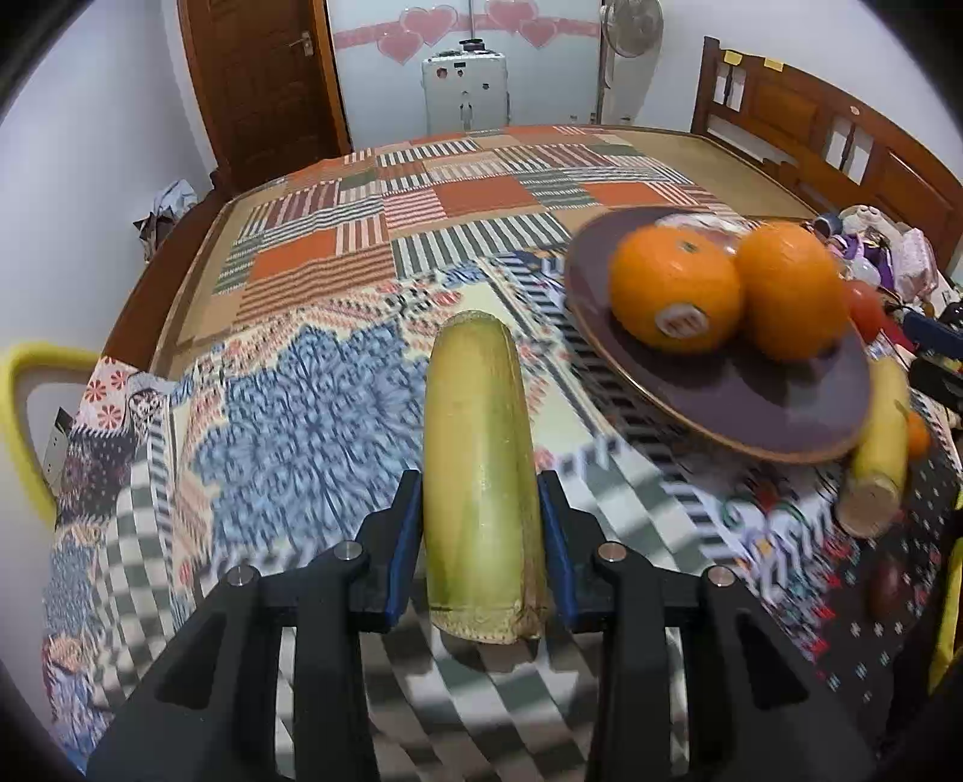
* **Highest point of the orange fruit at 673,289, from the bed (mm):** 58
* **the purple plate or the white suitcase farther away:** white suitcase
